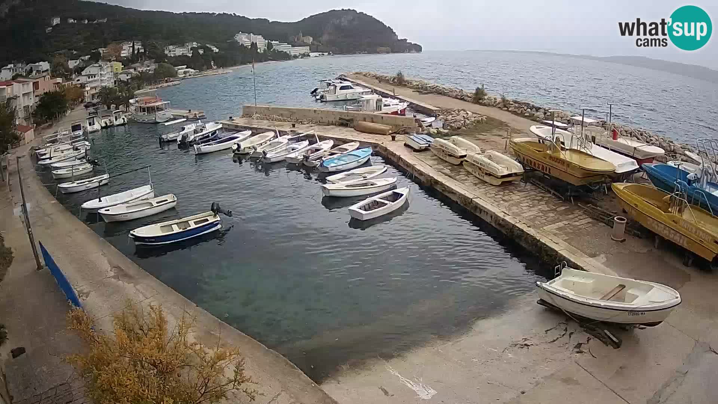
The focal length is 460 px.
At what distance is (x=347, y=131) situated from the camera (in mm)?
30453

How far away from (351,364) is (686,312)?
25.3 ft

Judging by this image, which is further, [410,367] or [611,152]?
[611,152]

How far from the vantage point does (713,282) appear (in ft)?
37.3

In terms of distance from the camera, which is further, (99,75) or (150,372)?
(99,75)

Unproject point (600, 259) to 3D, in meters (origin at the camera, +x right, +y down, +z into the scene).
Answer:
(6.67, 1.58, 12.56)

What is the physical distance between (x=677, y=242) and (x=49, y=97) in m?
46.0

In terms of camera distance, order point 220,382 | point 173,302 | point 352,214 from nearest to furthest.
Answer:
point 220,382 < point 173,302 < point 352,214

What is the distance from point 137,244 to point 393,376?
11.6 m

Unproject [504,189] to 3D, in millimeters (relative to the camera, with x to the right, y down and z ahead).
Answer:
(5889, -522, 18422)

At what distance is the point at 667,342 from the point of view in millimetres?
9531

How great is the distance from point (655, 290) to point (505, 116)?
23481 mm

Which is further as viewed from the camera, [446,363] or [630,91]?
[630,91]

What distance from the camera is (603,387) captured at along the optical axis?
8.49 m

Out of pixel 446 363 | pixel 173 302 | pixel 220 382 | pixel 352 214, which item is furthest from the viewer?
pixel 352 214

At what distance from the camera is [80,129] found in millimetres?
36375

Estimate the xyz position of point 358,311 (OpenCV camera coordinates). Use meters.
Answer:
(-0.02, 2.91, 12.07)

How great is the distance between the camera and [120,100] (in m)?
47.4

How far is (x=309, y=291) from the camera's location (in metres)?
13.1

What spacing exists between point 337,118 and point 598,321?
82.5 feet

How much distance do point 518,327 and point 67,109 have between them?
50.3m

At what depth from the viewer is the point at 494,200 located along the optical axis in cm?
1738

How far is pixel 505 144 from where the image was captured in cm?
2355
